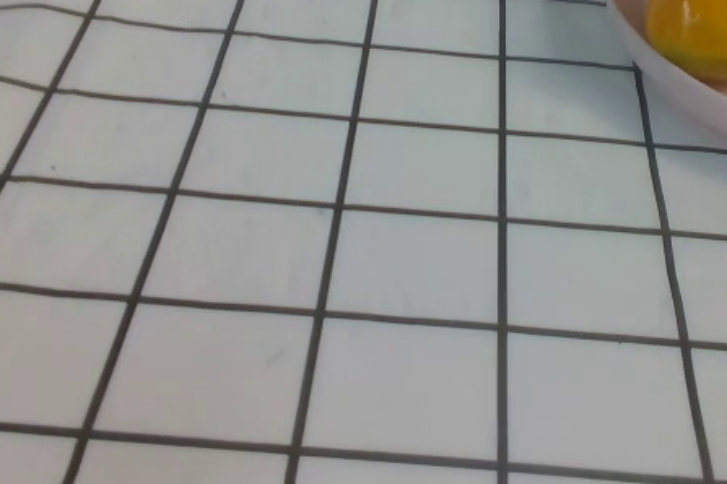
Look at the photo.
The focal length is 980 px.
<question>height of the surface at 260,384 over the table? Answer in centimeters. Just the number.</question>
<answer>0.0</answer>
